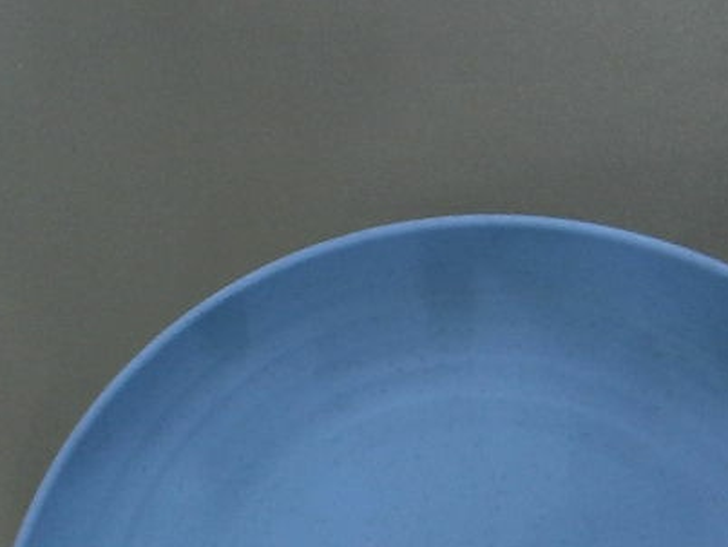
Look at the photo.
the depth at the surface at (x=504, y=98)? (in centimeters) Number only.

21.0

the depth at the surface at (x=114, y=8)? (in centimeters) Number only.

23.5

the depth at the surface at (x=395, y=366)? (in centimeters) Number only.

19.8

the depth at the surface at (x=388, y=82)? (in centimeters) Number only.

21.7

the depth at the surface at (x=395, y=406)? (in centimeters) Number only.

20.0

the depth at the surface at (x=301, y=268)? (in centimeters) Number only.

18.4

